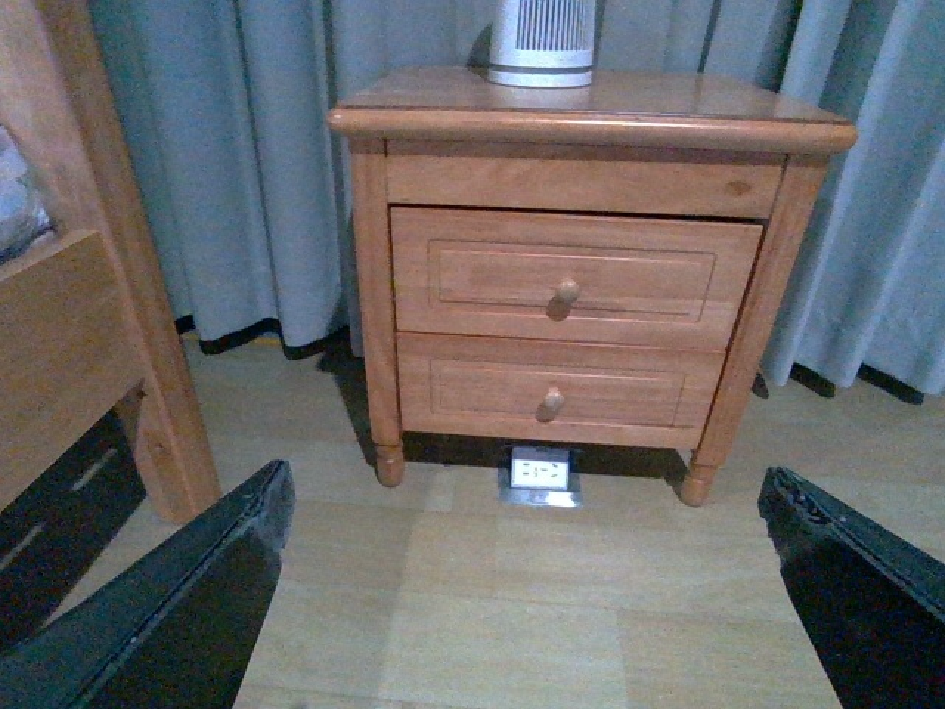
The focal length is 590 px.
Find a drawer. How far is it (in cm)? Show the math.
Position in the image: (504, 273)
Edges: (394, 269), (742, 287)
Size in pixels = sqrt((742 - 394)^2 + (287 - 269)^2) = 348 px
True size: about 35.6 cm
Depth = focal length * true size / size in pixels = 590 * 35.6 / 348 = 60.4 cm
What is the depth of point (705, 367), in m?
0.65
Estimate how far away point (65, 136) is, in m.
0.46
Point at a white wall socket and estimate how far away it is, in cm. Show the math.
Position in the image: (539, 468)
Edges: (510, 466), (569, 469)
Size in pixels = sqrt((569 - 510)^2 + (469 - 466)^2) = 59 px
True size: about 8.2 cm
Depth = focal length * true size / size in pixels = 590 * 8.2 / 59 = 82.0 cm
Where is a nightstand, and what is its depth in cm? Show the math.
Position in the image: (576, 251)
Edges: (358, 268), (781, 295)
Size in pixels = sqrt((781 - 358)^2 + (295 - 268)^2) = 424 px
True size: about 43.0 cm
Depth = focal length * true size / size in pixels = 590 * 43.0 / 424 = 59.8 cm
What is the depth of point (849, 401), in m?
1.00
